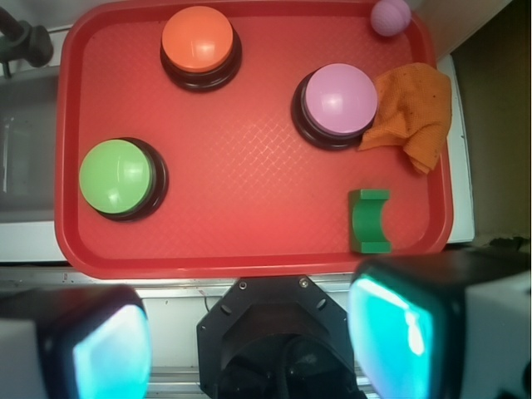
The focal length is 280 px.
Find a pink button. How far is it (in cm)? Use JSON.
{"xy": [339, 99], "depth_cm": 25.5}
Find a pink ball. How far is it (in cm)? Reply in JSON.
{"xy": [389, 16], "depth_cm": 27.3}
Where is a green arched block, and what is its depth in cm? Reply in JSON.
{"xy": [368, 219], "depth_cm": 27.1}
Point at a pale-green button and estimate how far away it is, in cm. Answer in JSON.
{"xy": [116, 176], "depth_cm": 25.2}
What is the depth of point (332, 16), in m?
0.299
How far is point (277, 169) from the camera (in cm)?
28.7
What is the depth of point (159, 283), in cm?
28.1
